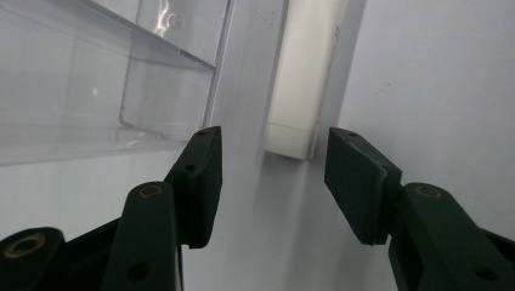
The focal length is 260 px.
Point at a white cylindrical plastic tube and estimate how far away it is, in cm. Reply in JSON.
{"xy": [304, 78], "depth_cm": 10.3}
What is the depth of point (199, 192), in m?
0.07
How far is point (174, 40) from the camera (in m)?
0.14
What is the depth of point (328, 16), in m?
0.10
